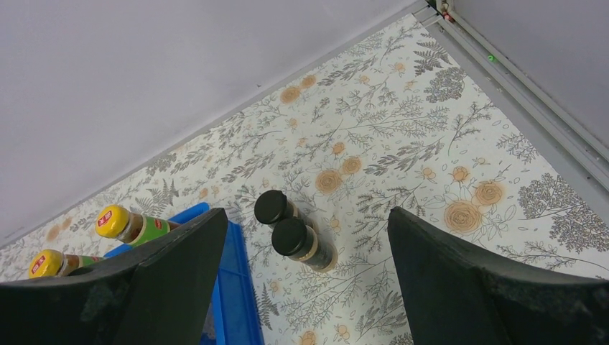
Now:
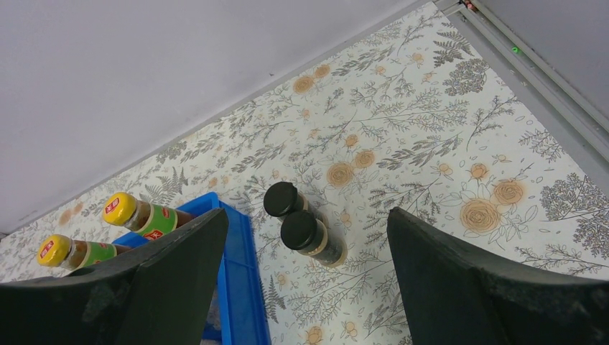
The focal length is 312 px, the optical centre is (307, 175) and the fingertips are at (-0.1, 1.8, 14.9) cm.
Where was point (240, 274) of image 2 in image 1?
[233, 282]
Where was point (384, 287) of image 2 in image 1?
[374, 290]
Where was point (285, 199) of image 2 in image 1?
[275, 206]
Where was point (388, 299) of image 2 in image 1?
[378, 301]
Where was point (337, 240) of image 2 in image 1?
[327, 245]
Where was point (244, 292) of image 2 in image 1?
[238, 301]
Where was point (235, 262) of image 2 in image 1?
[227, 271]
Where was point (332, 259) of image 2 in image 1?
[323, 264]
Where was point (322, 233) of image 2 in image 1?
[312, 238]
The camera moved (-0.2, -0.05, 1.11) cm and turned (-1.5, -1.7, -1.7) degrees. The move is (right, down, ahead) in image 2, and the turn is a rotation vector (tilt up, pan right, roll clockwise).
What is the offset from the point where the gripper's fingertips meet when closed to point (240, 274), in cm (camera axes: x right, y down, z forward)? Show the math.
In image 1: (233, 282)
Lens distortion: small
With the camera's turn undone = (233, 282) rotated by (1.5, 1.7, 1.7) degrees = (240, 270)
Disparity in y = 270 - 274 = -4 px, too small to triangulate
Depth by eye ≈ 38.4 cm
Right of the camera = (x - centre x) · depth / focal length = (240 - 307) · 38.4 / 312 = -8.2 cm
Down from the camera = (y - centre y) · depth / focal length = (274 - 175) · 38.4 / 312 = 12.2 cm
Offset = (right, down, depth) - fingertips = (-8.2, 12.2, 38.4) - (-0.1, 1.8, 14.9) = (-8.1, 10.4, 23.5) cm
Would the fingertips close on that exact spot? no
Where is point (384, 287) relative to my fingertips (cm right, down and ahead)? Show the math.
In image 1: (374, 290)
Lens distortion: small
With the camera's turn undone = (374, 290) rotated by (1.5, 1.7, 1.7) degrees = (380, 284)
Disparity in x = 380 - 384 = -4 px, too small to triangulate
Depth by eye ≈ 35.3 cm
Right of the camera = (x - centre x) · depth / focal length = (384 - 307) · 35.3 / 312 = 8.7 cm
Down from the camera = (y - centre y) · depth / focal length = (287 - 175) · 35.3 / 312 = 12.7 cm
Offset = (right, down, depth) - fingertips = (8.7, 12.7, 35.3) - (-0.1, 1.8, 14.9) = (8.8, 10.9, 20.4) cm
Would the fingertips close on that exact spot? no
